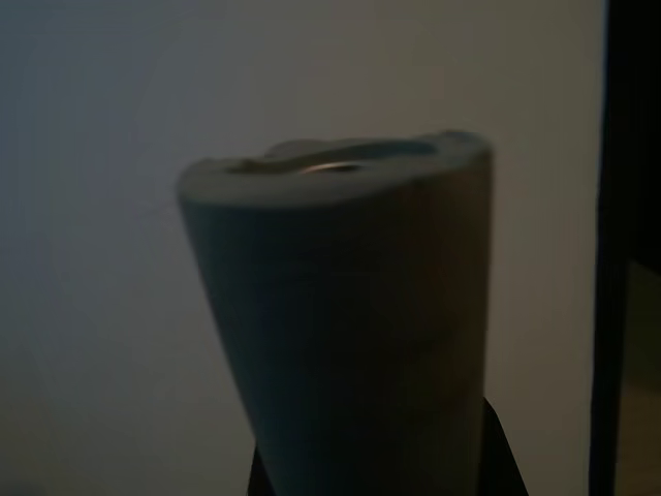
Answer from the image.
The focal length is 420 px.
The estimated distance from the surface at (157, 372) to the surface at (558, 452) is 43.0 cm.
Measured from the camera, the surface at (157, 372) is 40.3 cm away.
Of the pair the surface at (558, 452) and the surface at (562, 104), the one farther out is the surface at (558, 452).
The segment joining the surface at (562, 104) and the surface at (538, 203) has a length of 8.1 cm.
